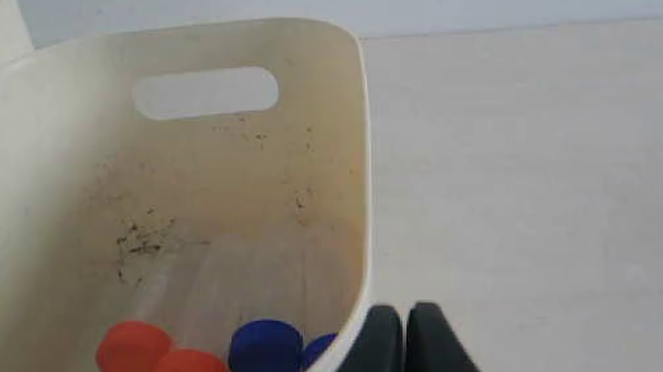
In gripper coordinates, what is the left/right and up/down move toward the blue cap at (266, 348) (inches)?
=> left 2.5 inches; down 4.2 inches
